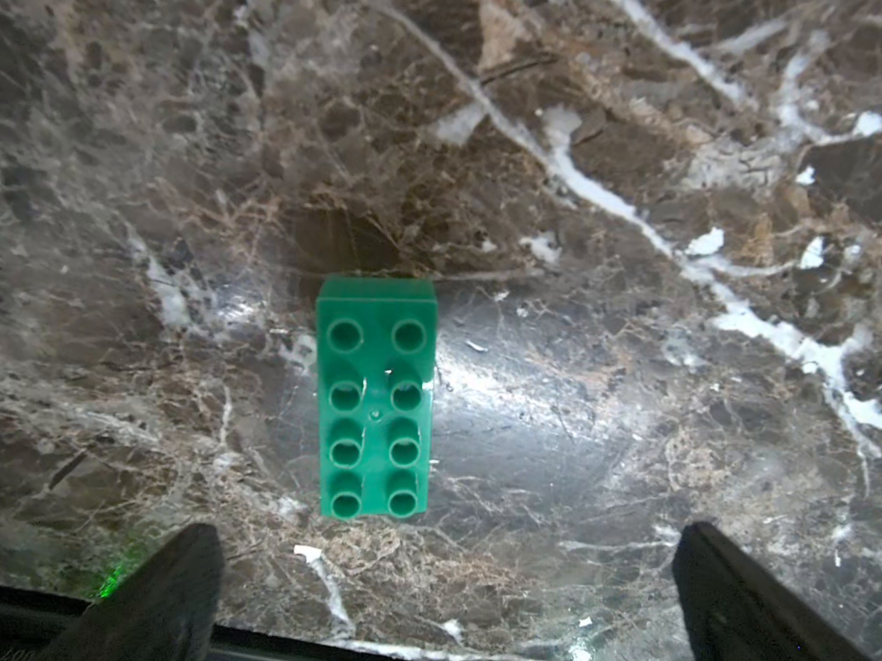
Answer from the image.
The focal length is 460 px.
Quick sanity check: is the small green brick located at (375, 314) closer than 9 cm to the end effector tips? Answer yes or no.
Yes

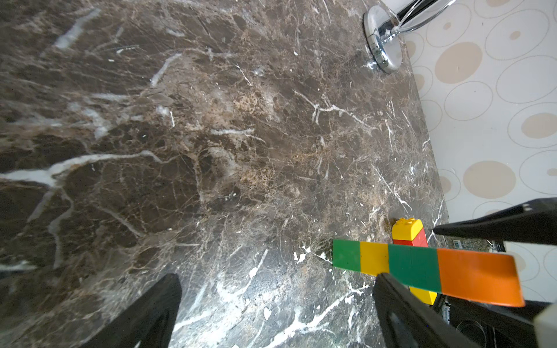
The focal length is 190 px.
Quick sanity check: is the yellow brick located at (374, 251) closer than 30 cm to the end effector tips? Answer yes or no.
Yes

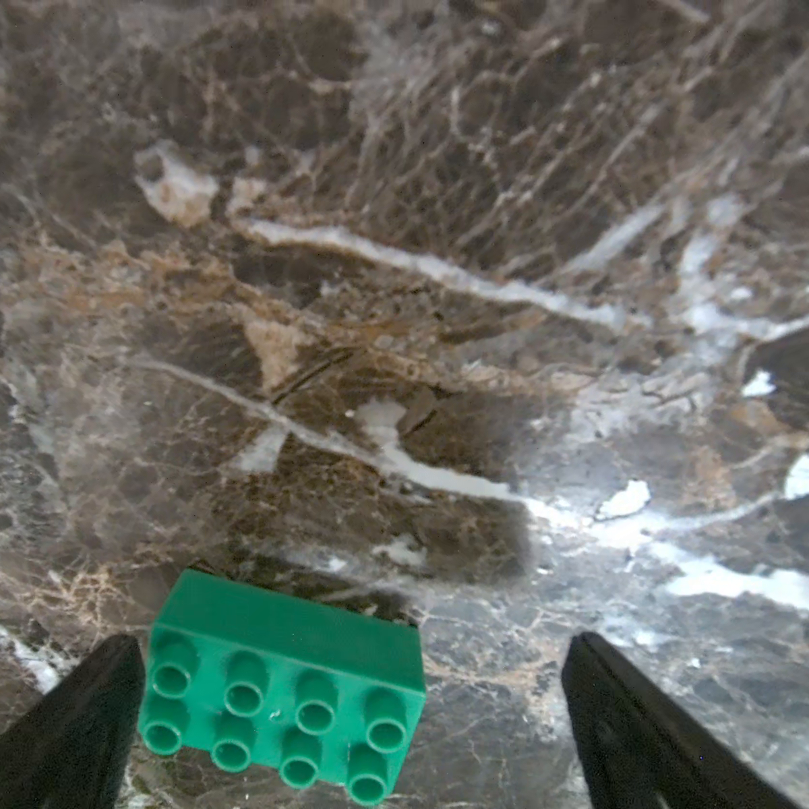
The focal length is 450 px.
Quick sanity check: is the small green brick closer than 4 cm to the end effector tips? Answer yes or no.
Yes

